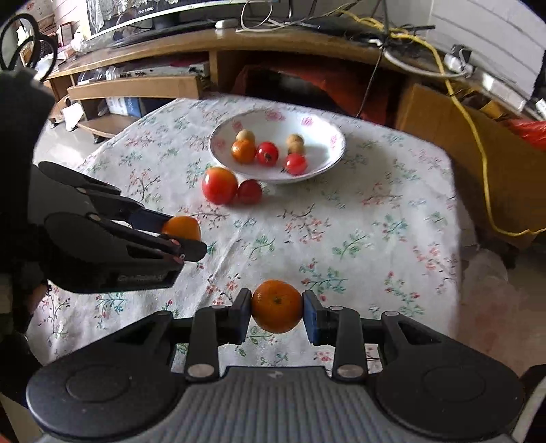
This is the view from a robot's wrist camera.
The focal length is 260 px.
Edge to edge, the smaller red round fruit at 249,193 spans 28 mm.
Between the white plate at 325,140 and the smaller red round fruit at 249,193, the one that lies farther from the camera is the white plate.
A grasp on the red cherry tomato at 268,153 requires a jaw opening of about 27 mm.
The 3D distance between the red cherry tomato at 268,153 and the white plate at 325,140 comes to 97 mm.
